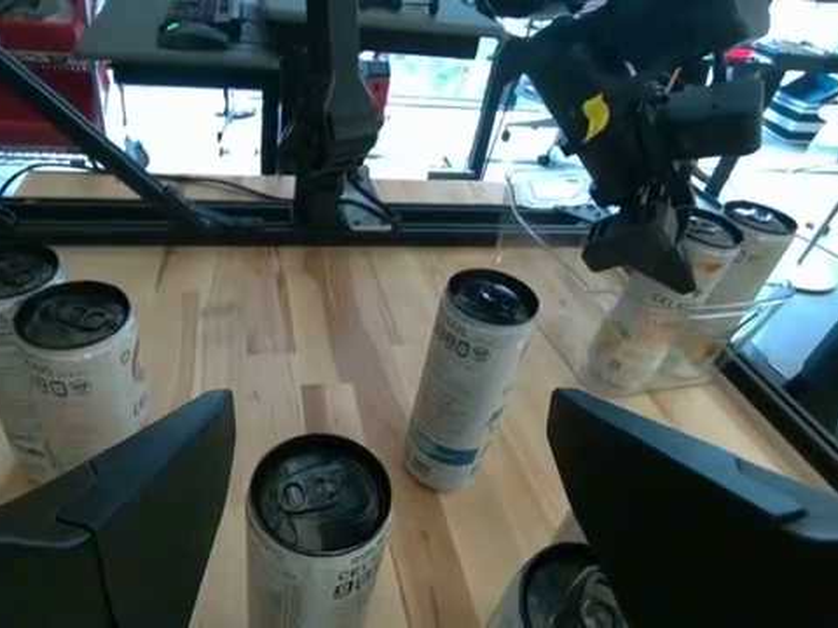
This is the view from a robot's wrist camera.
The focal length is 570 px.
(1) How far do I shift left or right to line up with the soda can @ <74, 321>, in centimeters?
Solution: Just about 15.0 cm to the left.
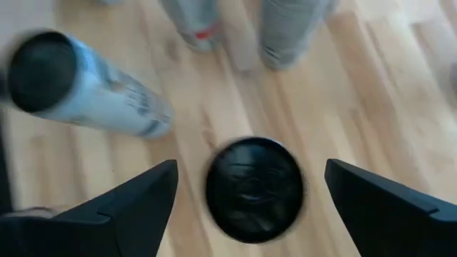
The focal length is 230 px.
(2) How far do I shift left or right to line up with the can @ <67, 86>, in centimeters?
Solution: Just about 11.2 cm to the left.
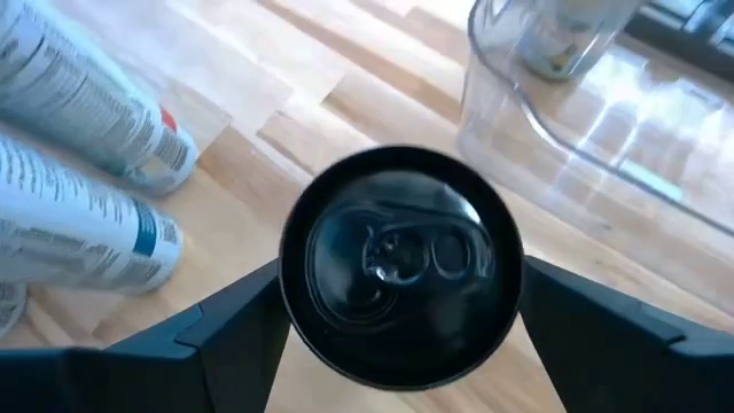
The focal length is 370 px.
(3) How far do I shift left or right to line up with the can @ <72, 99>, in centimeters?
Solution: Just about 14.6 cm to the left.
